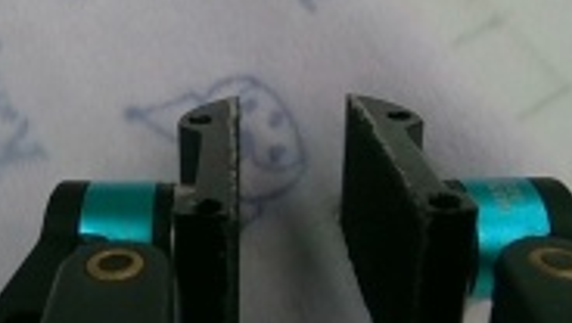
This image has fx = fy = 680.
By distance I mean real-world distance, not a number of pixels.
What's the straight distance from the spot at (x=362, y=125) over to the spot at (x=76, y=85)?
They're about 0.057 m apart.
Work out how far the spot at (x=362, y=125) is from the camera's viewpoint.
Looks like 0.095 m.
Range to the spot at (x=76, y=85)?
Maybe 0.122 m.
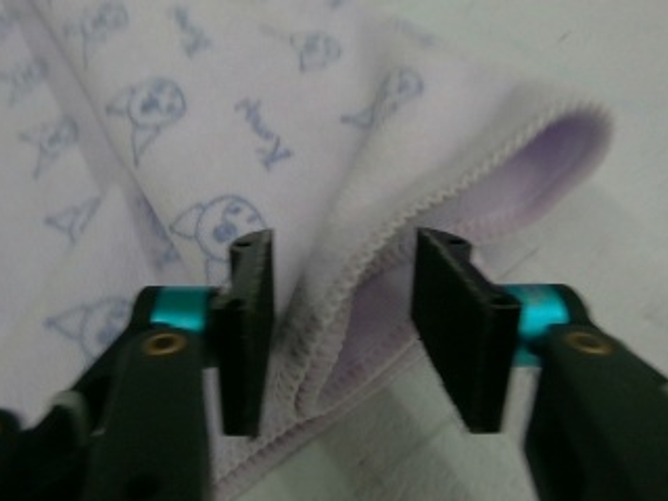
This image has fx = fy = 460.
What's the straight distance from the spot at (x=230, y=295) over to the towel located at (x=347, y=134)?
They're about 0.092 m apart.
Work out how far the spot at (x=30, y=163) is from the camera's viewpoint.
Looks like 0.180 m.
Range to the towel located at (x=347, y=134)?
Maybe 0.152 m.
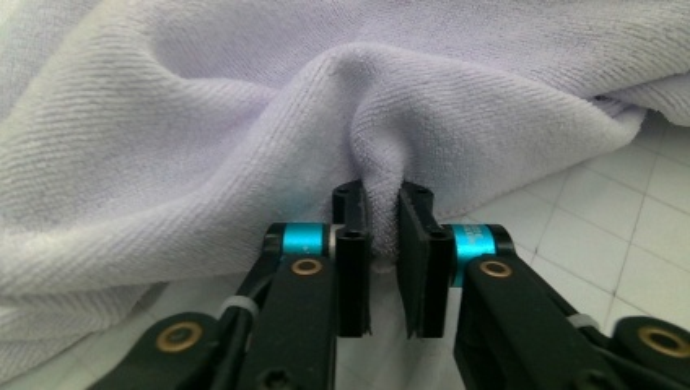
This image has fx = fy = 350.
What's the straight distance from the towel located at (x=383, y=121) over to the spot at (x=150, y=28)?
They're about 0.078 m apart.
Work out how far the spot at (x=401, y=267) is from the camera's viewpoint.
Looks like 0.097 m.
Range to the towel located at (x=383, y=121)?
Maybe 0.103 m.
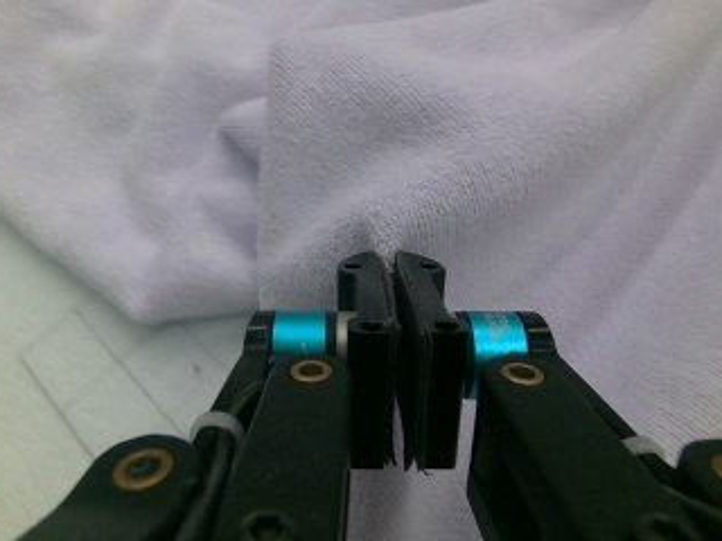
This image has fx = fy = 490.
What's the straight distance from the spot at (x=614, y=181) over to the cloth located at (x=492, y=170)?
They're about 0.056 m apart.
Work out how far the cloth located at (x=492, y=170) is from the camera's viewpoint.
Looks like 0.114 m.
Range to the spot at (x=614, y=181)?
Maybe 0.148 m.
